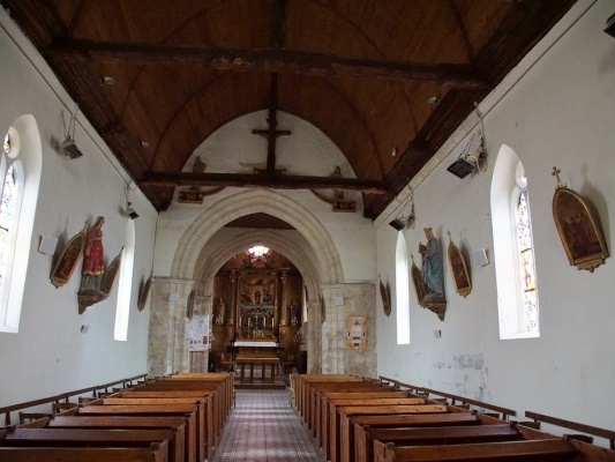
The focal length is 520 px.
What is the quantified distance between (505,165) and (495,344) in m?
2.25

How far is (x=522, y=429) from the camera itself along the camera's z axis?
13.9 feet

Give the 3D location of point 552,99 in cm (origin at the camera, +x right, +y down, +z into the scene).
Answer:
(253, -135, 538)

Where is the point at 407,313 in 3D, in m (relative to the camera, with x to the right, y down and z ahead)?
(2.15, 1.76, 11.14)

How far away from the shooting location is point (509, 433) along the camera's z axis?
4264 mm

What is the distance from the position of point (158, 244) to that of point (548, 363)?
385 inches

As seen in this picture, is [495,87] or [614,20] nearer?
[614,20]

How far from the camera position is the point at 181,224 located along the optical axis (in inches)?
514

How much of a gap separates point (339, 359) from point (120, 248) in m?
6.01

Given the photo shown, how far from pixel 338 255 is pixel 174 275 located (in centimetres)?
409

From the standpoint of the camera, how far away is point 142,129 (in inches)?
389

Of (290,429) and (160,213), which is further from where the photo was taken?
(160,213)

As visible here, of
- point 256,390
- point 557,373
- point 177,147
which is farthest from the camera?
point 256,390

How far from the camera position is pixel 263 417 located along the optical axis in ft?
33.5

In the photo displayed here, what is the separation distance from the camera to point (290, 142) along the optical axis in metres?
13.5

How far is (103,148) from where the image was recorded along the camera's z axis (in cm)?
864

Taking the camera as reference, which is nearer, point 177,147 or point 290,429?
point 290,429

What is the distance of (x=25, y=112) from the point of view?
5914mm

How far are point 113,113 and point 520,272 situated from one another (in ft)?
20.8

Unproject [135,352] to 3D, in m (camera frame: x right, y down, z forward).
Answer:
(-3.69, 2.61, 11.18)

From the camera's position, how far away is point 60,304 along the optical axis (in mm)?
7137

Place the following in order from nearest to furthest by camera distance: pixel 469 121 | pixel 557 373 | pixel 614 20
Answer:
1. pixel 614 20
2. pixel 557 373
3. pixel 469 121

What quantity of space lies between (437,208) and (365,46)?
3040 mm
